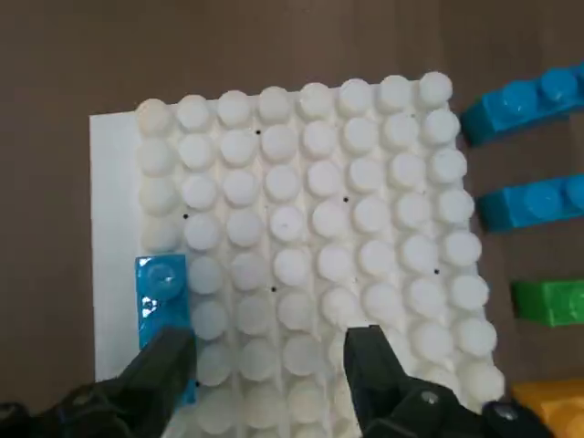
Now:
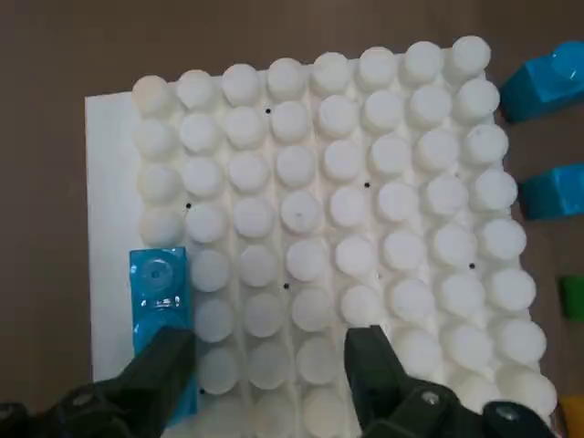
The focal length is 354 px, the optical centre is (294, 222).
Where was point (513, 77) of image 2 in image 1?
[471, 107]
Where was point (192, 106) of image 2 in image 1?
[190, 127]
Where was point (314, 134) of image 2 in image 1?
[299, 154]
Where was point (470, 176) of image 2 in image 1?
[435, 193]
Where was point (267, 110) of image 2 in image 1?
[257, 132]
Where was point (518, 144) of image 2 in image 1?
[476, 166]
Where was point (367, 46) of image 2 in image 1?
[346, 78]
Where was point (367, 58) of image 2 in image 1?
[346, 89]
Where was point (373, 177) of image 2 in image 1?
[351, 193]
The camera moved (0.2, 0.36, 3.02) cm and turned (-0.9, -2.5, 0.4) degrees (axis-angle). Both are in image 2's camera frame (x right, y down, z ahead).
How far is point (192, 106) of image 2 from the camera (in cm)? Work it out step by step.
Same point in image 1: (190, 127)
Lens distortion: small
Without the rotation = (190, 127) rotated by (0.9, 2.5, -0.4) degrees = (205, 123)
Parallax in y = 123 - 106 = 17 px
Pixels from centre = 123 - 222 = -99 px
Depth = (focal length * move down - pixels from centre * move ahead) / parallax = (354 * 0.36 - (-99) * 3.02) / 17 = (127.44 - (-298.98)) / 17 = 426.42 / 17 = 25.1 cm
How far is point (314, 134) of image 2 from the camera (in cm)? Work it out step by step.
Same point in image 1: (299, 154)
Lens distortion: small
Without the rotation = (299, 154) rotated by (0.9, 2.5, -0.4) degrees = (314, 148)
Parallax in y = 148 - 134 = 14 px
Pixels from centre = 148 - 222 = -74 px
Depth = (focal length * move down - pixels from centre * move ahead) / parallax = (354 * 0.36 - (-74) * 3.02) / 14 = (127.44 - (-223.48)) / 14 = 350.92 / 14 = 25.1 cm
